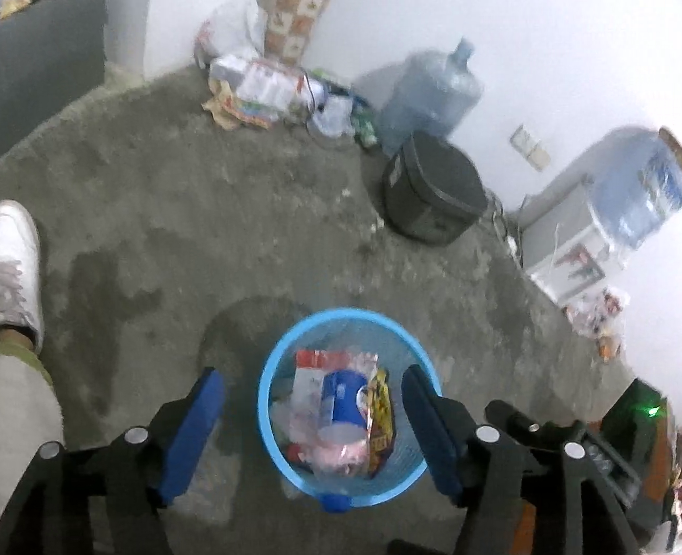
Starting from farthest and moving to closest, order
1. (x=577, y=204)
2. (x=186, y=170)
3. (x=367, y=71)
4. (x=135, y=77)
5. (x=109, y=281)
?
(x=367, y=71) > (x=577, y=204) > (x=135, y=77) > (x=186, y=170) > (x=109, y=281)

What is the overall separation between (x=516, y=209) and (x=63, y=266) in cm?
149.3

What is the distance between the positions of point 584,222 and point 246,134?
1102mm

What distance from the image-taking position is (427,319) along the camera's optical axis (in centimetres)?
76.0

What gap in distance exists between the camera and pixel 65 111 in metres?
0.616

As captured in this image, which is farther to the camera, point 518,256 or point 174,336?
point 518,256

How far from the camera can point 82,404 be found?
0.381 metres

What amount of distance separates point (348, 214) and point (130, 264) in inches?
20.86

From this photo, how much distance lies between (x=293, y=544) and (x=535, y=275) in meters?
1.143

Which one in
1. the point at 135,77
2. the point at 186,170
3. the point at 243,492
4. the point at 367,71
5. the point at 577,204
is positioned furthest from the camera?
the point at 367,71

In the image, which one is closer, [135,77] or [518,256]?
[135,77]

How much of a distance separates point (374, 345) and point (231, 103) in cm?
78.9

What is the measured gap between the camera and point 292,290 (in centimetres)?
65.1

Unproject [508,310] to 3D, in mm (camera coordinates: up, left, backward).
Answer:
(-98, -530, -917)

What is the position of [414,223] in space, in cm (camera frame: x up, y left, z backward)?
(13.7, -18.7, -79.8)

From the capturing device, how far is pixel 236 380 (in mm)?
522

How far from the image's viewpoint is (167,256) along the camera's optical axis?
0.572m

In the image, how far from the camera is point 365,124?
3.300 ft

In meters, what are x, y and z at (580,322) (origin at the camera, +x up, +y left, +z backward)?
(-0.178, -1.033, -1.094)

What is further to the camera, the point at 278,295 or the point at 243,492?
the point at 278,295

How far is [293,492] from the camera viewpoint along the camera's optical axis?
0.461 metres

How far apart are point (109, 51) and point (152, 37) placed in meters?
0.196

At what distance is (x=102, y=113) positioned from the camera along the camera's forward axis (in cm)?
66.5
